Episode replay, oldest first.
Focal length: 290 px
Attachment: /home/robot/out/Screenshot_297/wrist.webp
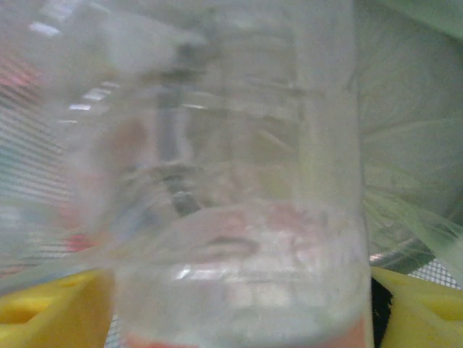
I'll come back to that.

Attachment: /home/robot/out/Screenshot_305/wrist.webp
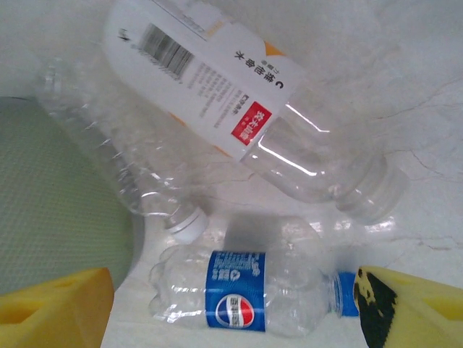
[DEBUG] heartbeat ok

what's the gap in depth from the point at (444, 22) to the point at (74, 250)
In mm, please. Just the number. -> 33
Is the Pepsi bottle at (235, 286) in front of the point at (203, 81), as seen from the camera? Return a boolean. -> False
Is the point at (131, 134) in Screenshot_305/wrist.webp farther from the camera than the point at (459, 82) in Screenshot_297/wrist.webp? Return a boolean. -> True
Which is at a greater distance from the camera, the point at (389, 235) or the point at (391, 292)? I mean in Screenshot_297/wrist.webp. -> point at (389, 235)
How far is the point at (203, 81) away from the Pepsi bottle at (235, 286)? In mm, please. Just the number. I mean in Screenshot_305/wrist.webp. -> 137
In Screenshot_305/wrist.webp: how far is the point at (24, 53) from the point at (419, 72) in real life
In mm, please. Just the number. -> 302
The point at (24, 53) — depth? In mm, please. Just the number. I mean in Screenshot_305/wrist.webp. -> 242
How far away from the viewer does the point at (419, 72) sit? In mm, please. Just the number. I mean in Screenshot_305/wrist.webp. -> 170
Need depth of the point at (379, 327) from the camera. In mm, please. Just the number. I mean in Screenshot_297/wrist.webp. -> 77
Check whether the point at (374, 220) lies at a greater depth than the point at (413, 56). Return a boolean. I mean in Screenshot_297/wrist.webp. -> True
